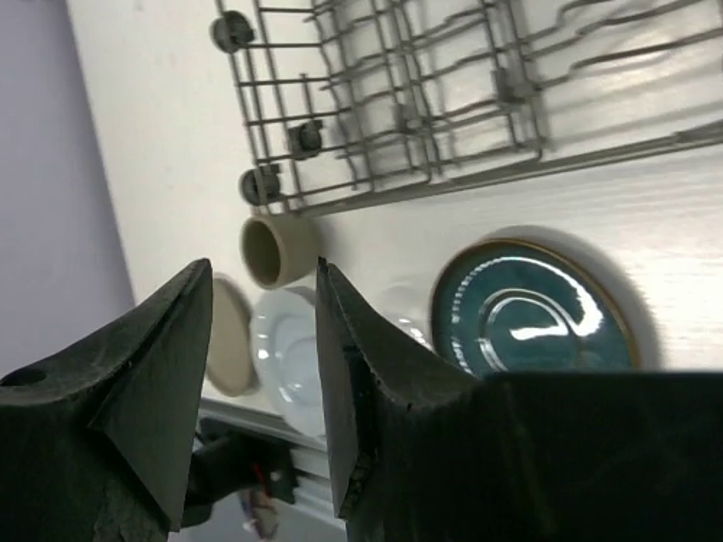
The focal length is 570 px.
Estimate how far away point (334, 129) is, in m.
0.47
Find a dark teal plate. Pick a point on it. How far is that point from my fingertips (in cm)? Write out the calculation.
Where the fingertips would meet: at (261, 275), depth ≈ 14.9 cm
Dark teal plate: at (516, 307), depth ≈ 36.9 cm
Forward = object depth - fingertip depth = 36.9 - 14.9 = 22.0 cm
Right of the fingertips ≈ 15.9 cm
Down from the fingertips ≈ 4.8 cm
Straight-line distance = √(forward² + right² + down²) = √(22.0² + 15.9² + 4.8²) = 27.6 cm
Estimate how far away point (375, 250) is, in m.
0.47
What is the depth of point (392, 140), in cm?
42.9
